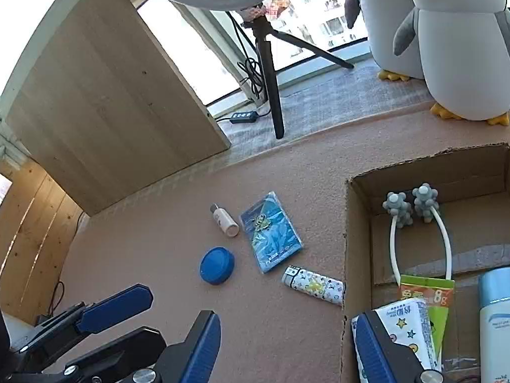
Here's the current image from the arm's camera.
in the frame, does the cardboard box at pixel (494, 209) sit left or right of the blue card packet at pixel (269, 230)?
right
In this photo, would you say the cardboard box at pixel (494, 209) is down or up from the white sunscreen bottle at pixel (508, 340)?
up
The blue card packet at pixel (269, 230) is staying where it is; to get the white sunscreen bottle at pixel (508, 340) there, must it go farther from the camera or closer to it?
farther
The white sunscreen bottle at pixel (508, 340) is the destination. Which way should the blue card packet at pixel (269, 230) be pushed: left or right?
right
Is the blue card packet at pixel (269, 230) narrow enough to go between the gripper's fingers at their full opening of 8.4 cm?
yes
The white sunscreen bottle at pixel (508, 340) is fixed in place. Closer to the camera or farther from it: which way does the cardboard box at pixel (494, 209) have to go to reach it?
closer
